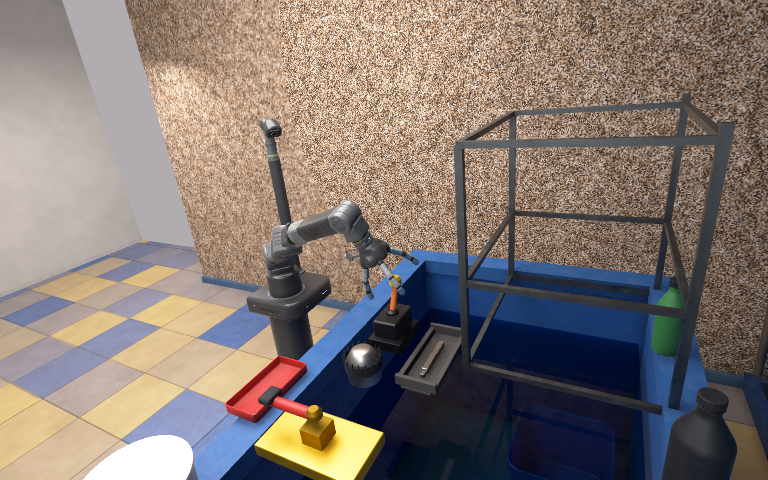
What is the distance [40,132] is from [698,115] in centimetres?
556.2

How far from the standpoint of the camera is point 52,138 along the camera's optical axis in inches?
176.25

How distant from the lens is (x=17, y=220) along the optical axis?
14.017ft

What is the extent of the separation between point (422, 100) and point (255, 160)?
1.432m

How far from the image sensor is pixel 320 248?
10.466 ft

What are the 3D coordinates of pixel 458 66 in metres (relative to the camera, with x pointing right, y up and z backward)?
(0.397, 0.925, -2.234)

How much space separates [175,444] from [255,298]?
0.975m

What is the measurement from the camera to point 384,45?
2378 mm

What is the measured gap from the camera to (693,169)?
6.310ft

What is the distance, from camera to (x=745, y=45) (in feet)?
5.547

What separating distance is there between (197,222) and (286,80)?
5.565 ft

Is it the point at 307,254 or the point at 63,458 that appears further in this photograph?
the point at 307,254

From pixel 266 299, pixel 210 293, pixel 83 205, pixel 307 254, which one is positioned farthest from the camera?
pixel 83 205

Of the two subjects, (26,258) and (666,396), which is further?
(26,258)

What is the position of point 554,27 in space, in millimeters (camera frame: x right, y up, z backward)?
(801, 998, -1969)

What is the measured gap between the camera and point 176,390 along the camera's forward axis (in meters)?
2.583

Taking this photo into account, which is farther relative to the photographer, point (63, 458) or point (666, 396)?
point (63, 458)

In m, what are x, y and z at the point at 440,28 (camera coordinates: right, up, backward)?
(0.297, 1.113, -2.205)

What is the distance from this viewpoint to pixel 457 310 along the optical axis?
75.64 inches

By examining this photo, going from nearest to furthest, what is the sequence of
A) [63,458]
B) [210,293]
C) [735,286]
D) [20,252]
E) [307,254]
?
[735,286]
[63,458]
[307,254]
[210,293]
[20,252]

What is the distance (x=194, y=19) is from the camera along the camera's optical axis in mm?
2938

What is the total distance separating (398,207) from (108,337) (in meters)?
2.490

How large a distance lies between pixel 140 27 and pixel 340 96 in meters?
1.842
